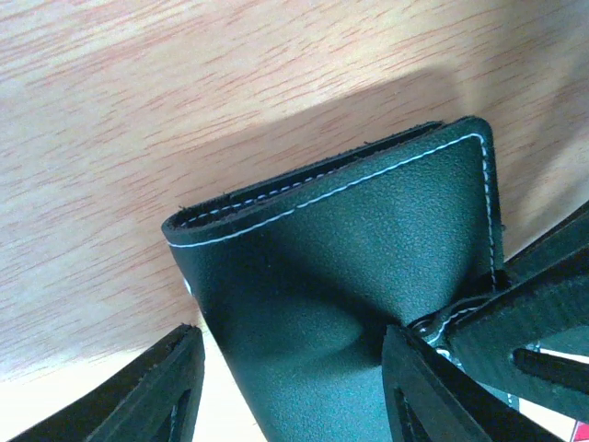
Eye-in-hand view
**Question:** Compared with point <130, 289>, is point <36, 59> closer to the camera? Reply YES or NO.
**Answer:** YES.

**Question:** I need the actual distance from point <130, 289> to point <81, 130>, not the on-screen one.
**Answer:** 1.6 inches.

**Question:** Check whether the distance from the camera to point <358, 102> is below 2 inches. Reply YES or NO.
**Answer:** NO.

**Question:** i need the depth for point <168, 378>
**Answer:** 2.9 inches.

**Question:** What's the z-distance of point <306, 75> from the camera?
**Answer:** 3.2 inches.

